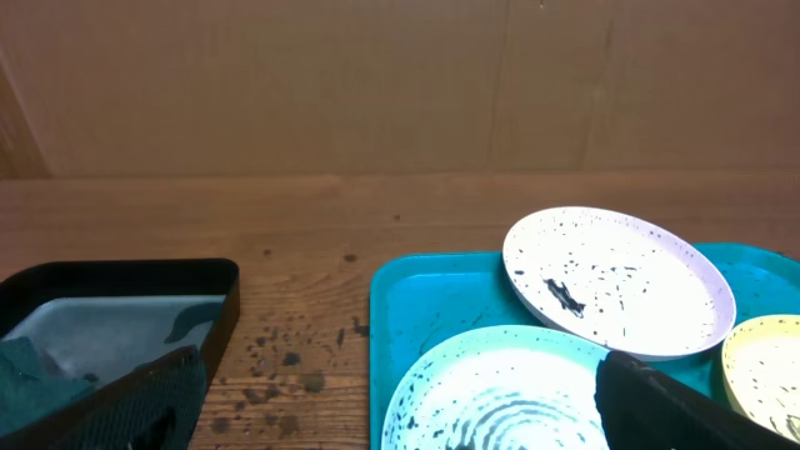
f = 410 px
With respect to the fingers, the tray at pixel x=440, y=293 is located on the right.
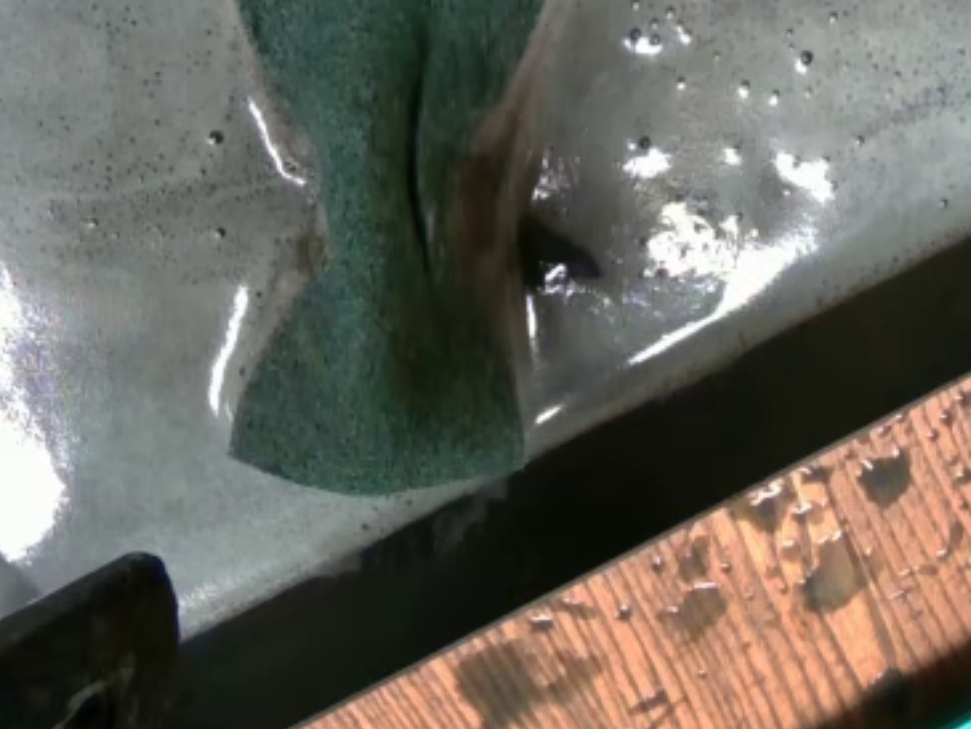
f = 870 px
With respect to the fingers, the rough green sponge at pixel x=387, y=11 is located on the left.
